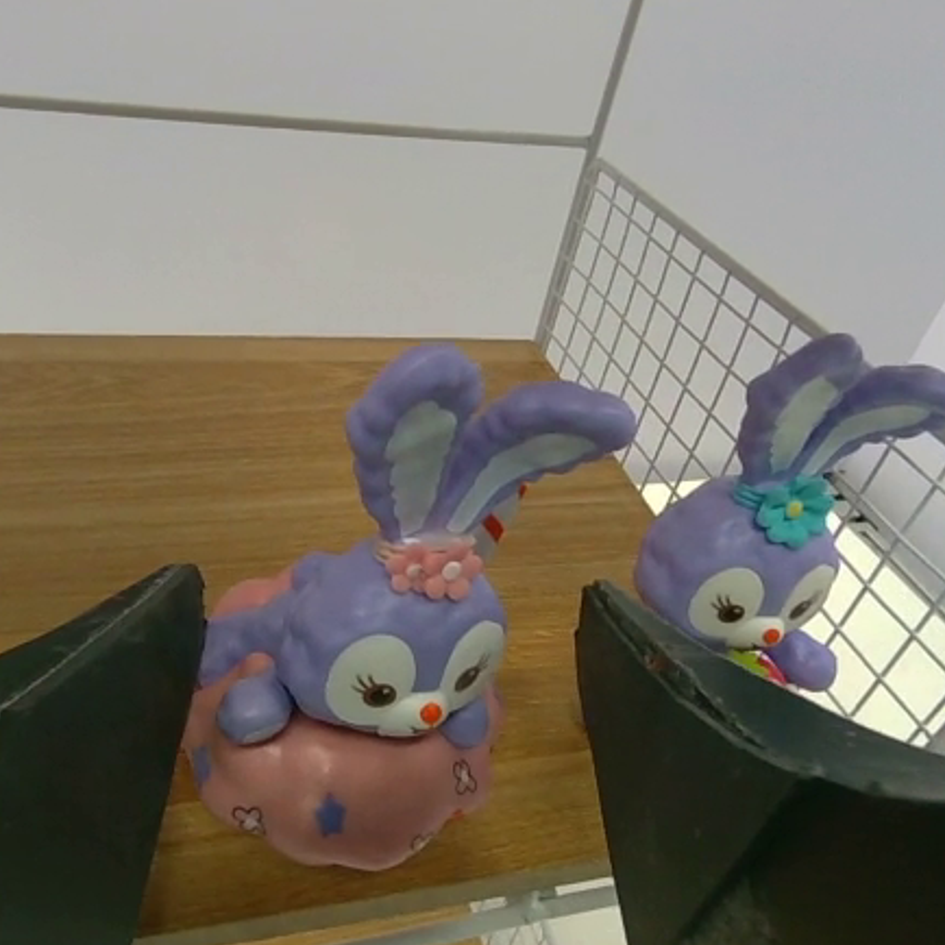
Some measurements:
After turning this image a quarter turn counterclockwise, is the paler purple figurine at x=345, y=715 below or above the small purple bunny at x=737, y=560?
Below.
Looking from the camera, where would a wedge on the paler purple figurine at x=345, y=715 stop it from drifting sideways into the small purple bunny at x=737, y=560, right or left?
Right.
